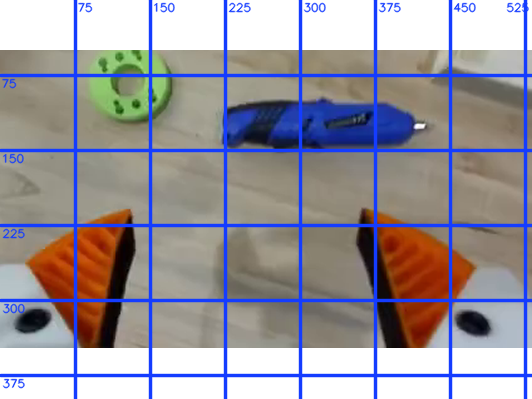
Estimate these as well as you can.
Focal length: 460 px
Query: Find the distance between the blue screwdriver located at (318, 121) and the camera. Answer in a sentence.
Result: In this image, the depth of the blue screwdriver located at (318, 121) is roughly 48.1 cm.
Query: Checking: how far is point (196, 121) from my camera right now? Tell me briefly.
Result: The depth of point (196, 121) is 51.7 cm.
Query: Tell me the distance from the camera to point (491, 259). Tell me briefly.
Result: The image puts point (491, 259) at a depth of 51.7 cm.
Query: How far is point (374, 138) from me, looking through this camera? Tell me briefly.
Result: Looking through the camera, point (374, 138) is about 48.8 cm away.
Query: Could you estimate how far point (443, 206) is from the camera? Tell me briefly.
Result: The distance between the lens and point (443, 206) is 52.0 cm.
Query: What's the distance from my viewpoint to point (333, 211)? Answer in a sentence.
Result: From where the picture was taken, point (333, 211) is about 51.5 cm away.
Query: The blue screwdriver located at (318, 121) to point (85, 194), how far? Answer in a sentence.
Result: distance from the blue screwdriver located at (318, 121) to point (85, 194) is roughly 26.8 cm
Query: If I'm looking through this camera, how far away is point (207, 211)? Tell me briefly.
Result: The distance from the camera to point (207, 211) is 51.0 cm.
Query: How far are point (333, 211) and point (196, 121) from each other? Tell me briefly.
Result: From point (333, 211) to point (196, 121) it is 18.4 cm.
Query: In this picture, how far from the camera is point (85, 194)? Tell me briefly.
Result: The depth of point (85, 194) is 50.6 cm.
